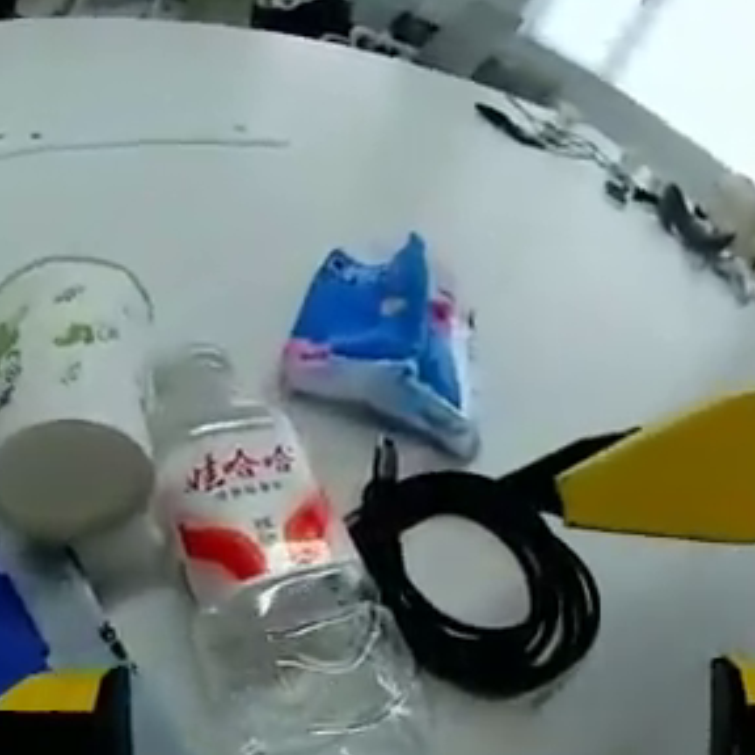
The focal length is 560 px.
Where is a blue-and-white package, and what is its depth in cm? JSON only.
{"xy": [381, 336], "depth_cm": 28.7}
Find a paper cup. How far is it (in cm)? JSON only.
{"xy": [66, 323], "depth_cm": 14.7}
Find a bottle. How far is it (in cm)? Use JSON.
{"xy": [305, 659], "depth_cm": 14.9}
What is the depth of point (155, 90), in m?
0.463
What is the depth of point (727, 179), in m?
1.283
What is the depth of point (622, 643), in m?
0.247
